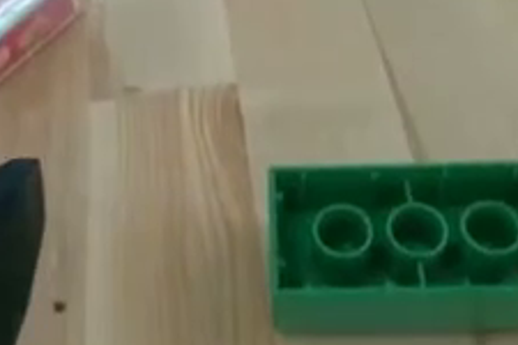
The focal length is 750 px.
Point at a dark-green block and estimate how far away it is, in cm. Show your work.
Position in the image: (404, 244)
Opposite edges: (412, 166), (416, 332)
Size in the image = √((416 − 412)² + (332 − 166)²) = 166 px
Physical size ≈ 3.6 cm
Depth = focal length × physical size ÷ size in the image = 750 × 3.6 ÷ 166 = 16.3 cm
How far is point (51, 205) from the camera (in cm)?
19.6
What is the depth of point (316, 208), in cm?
17.2
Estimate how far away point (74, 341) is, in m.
0.172
